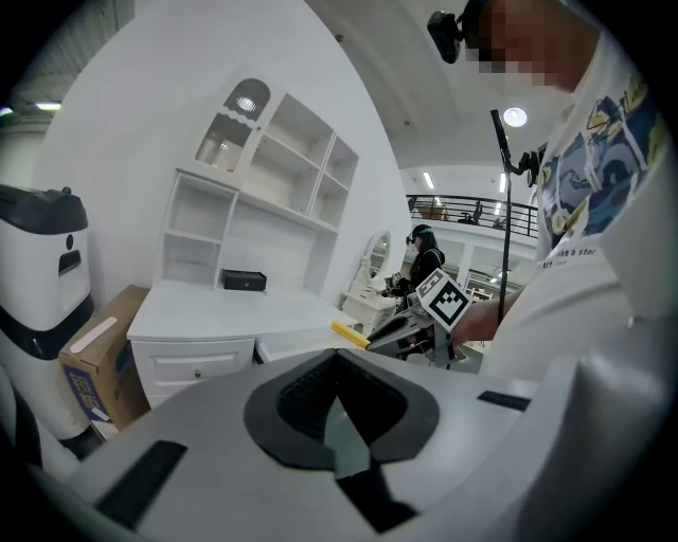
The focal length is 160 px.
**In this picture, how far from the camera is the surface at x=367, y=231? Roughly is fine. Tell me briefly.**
1.7 m, roughly.

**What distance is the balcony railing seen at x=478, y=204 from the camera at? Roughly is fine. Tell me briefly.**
The balcony railing seen at x=478, y=204 sits about 3.4 m away.

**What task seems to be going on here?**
Handling a yellow-ended item with a gripper

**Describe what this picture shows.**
A fisheye view shows a person in a patterned white shirt holding a device with a black-and-white square marker near a white desk with shelves, with another person at a dressing table in the background.

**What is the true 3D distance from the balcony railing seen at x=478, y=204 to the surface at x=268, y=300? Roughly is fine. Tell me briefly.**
Roughly 5.4 m in a straight line.

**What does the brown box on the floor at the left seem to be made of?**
It seems to be made of cardboard.

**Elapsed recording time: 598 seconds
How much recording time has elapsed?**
The elapsed recording time is 598 seconds.

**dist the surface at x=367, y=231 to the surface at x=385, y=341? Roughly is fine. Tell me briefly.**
The distance is about 1.6 m.

